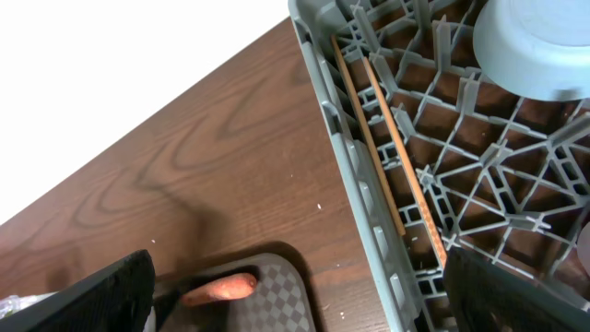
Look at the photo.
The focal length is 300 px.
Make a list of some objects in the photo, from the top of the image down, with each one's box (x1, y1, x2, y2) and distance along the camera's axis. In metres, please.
- gray plastic dish rack: [289, 0, 590, 331], 0.266 m
- dark gray tray: [155, 254, 316, 332], 0.361 m
- orange carrot: [181, 273, 257, 307], 0.361 m

